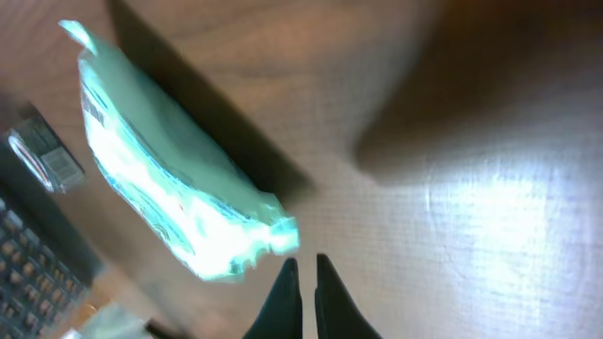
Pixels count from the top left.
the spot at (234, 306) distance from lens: 26.9 cm
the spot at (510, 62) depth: 6.7 cm
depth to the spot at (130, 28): 13.3 cm
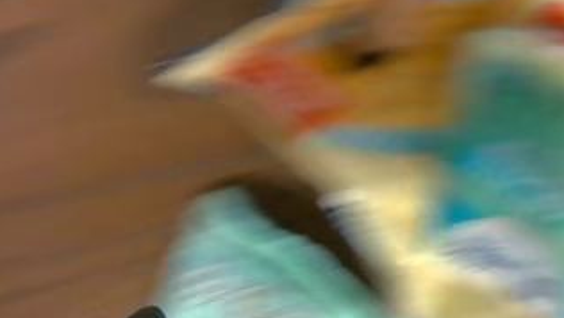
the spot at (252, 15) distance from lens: 21.1 cm
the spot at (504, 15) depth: 18.4 cm
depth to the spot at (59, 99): 21.6 cm
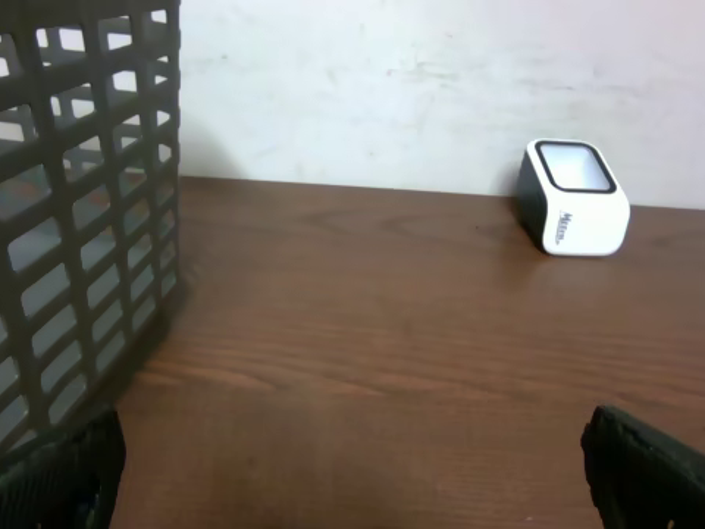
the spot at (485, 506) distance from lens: 25.9 cm
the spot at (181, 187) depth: 57.9 cm
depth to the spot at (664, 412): 32.6 cm
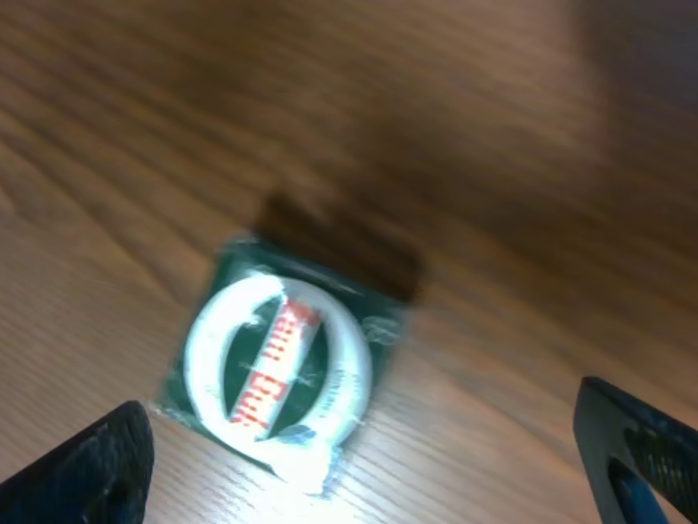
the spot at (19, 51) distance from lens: 18.9 cm
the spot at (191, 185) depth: 17.5 cm
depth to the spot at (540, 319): 15.5 cm
